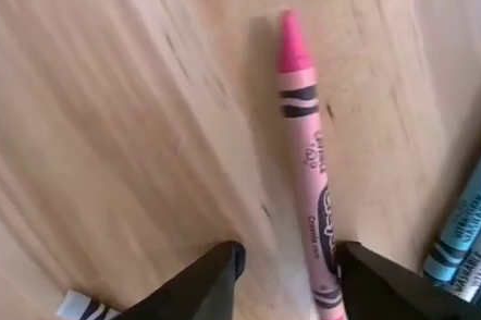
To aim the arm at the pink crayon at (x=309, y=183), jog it 0.3 centimeters to the right and 2.6 centimeters up.
